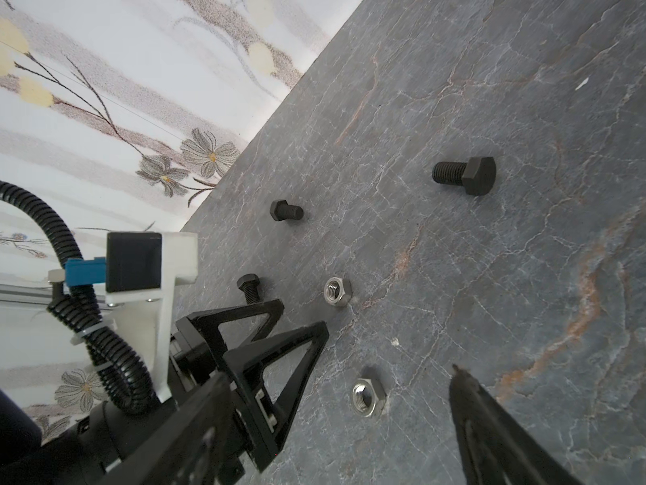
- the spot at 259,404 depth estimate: 16.8 cm
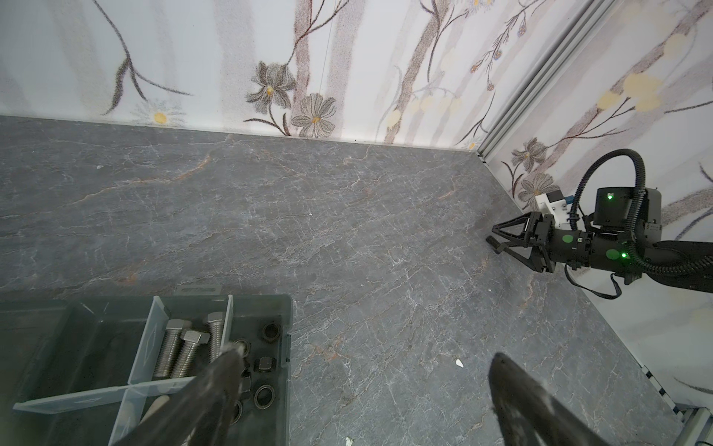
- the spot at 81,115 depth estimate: 40.7 cm
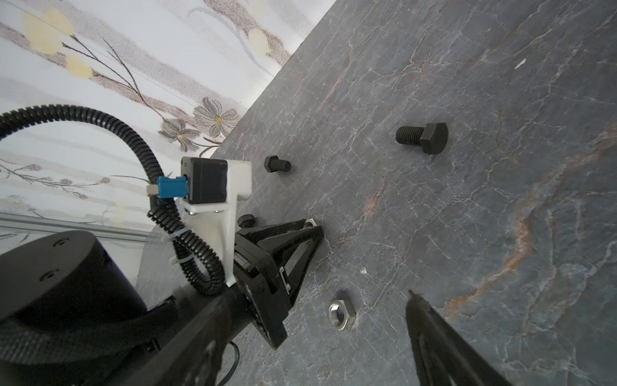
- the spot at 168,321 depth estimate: 14.7 cm
